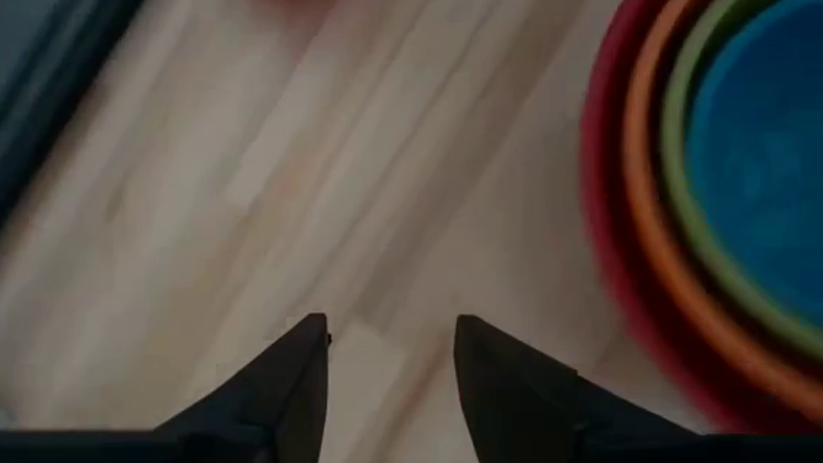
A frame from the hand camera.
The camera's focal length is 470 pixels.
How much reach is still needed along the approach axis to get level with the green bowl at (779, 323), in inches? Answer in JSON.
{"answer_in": 2.2}
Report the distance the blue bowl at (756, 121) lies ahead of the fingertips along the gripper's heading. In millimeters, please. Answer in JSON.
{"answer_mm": 127}
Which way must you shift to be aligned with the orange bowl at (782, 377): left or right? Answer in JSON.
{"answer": "right"}
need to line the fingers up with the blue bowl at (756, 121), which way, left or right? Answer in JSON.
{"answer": "right"}
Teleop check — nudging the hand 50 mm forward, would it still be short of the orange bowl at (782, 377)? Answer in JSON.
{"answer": false}
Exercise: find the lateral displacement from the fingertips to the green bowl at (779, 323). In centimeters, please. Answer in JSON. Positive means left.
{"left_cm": -14.2}
